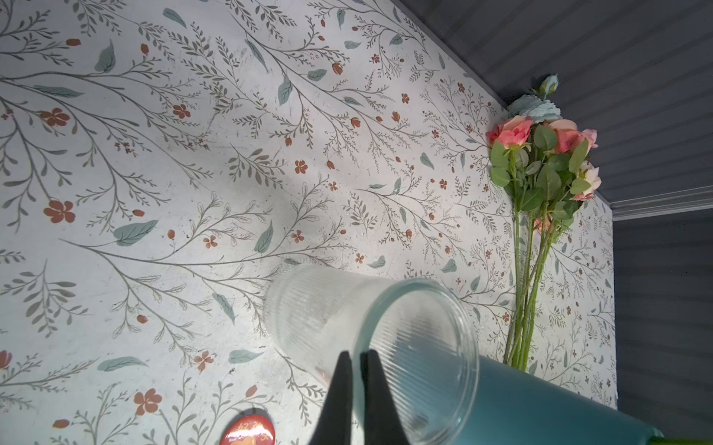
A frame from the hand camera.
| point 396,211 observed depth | 35.7 cm. |
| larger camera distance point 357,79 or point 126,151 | Point 357,79. |
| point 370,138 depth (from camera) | 35.7 cm. |
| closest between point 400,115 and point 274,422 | Point 274,422. |
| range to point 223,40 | 28.3 cm. |
